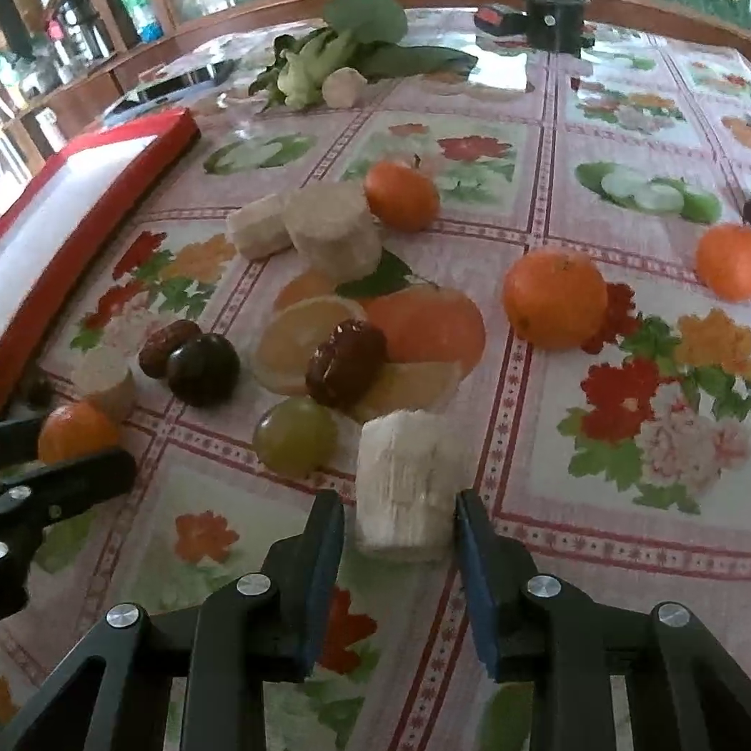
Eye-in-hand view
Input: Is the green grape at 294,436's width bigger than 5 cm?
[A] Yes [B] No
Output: B
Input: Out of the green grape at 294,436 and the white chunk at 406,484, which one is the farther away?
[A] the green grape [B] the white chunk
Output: A
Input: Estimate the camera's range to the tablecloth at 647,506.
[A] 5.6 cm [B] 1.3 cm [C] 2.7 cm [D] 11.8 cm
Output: D
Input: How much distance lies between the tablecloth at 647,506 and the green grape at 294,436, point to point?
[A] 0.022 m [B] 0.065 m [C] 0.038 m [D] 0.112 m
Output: D
